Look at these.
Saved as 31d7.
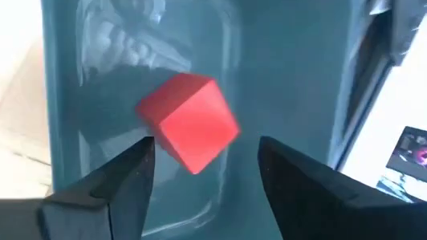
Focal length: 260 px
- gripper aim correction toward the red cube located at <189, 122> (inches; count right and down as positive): [-0.3, -0.4]
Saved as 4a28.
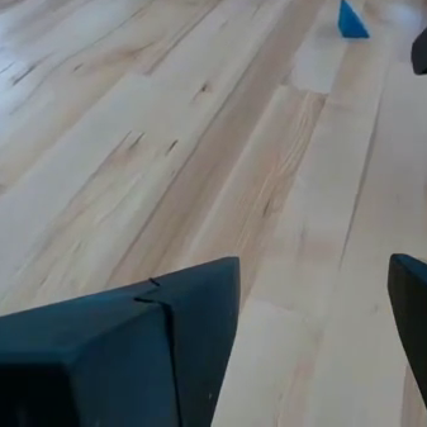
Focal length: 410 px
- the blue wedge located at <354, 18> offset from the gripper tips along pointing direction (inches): 14.3
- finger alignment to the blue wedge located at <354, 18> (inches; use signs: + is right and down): [2.7, -3.6]
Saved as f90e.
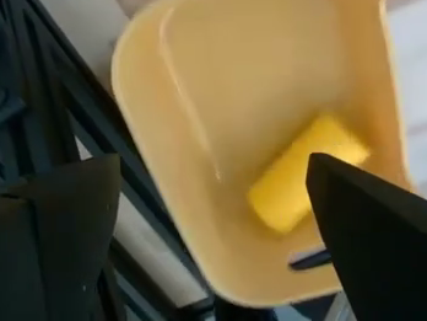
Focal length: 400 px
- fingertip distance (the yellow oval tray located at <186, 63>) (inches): 4.1
